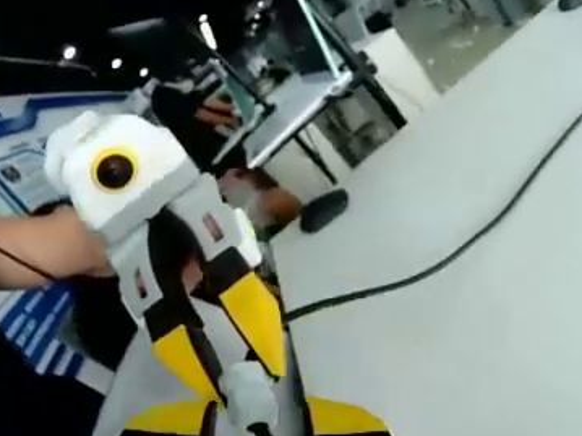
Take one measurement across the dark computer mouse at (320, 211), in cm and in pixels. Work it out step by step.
Physical span ≈ 9.1 cm
Opposite edges: (300, 225), (346, 195)
Span in the image = √((346 − 300)² + (225 − 195)²) = 55 px
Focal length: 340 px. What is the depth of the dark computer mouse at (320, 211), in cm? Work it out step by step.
Distance = focal length × physical span / span in the image = 340 × 9.1 / 55 = 56.3 cm
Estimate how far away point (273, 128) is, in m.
0.727
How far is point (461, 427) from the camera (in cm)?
17.9
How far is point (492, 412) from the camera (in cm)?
16.7
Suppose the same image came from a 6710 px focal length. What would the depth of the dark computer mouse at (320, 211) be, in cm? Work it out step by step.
Distance = focal length × physical span / span in the image = 6710 × 9.1 / 55 = 1110.2 cm
